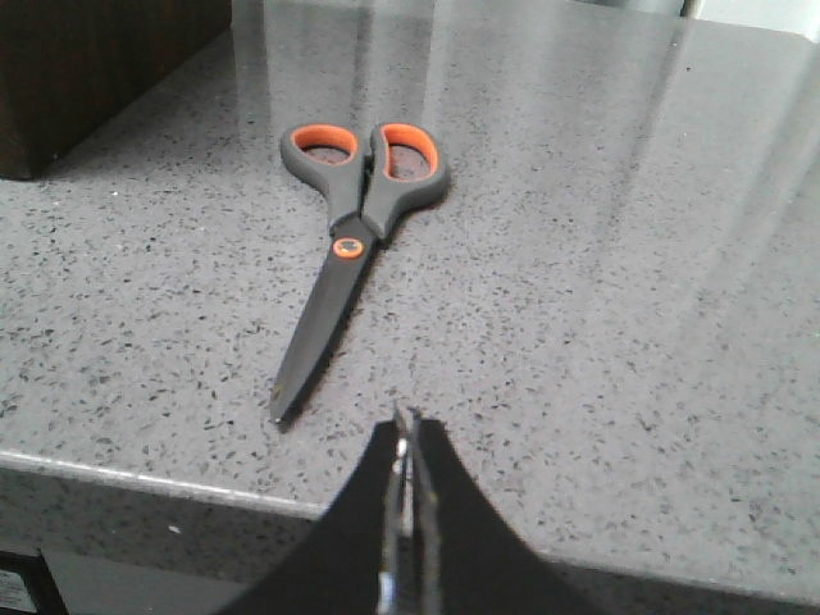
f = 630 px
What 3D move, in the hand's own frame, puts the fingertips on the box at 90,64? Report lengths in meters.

Left by 0.133 meters, then up by 0.068 meters, then forward by 0.183 meters.

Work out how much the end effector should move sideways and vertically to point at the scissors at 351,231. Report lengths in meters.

Left by 0.021 meters, then up by 0.014 meters.

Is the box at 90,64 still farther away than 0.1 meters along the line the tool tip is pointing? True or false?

True.

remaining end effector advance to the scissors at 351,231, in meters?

About 0.118 meters.

